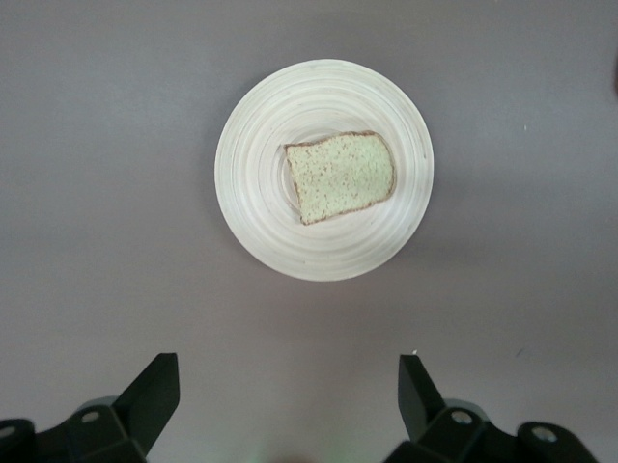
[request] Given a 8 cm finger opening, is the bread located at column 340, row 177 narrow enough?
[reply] No.
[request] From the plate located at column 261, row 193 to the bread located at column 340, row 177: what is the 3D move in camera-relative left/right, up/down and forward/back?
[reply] Right by 11.3 cm / up by 2.2 cm / back by 1.3 cm.
